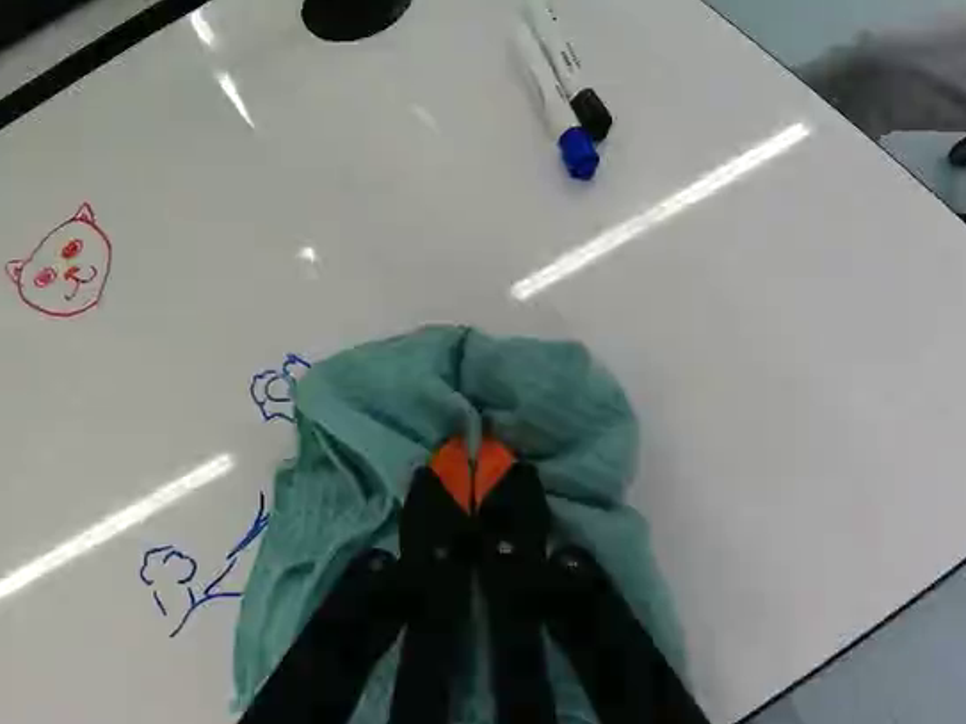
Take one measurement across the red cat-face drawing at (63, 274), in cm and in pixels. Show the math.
True size ≈ 7.1 cm
Opposite edges: (28, 304), (108, 239)
Size in pixels = √((108 - 28)² + (304 - 239)²) = 103 px
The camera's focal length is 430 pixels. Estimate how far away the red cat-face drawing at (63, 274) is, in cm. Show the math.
Depth = focal length × true size / size in pixels = 430 × 7.1 / 103 = 29.6 cm
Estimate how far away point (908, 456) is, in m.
0.195
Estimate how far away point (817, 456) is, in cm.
20.0
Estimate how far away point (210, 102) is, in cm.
32.0
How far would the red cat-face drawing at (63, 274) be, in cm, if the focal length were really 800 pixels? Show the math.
Depth = focal length × true size / size in pixels = 800 × 7.1 / 103 = 55.1 cm
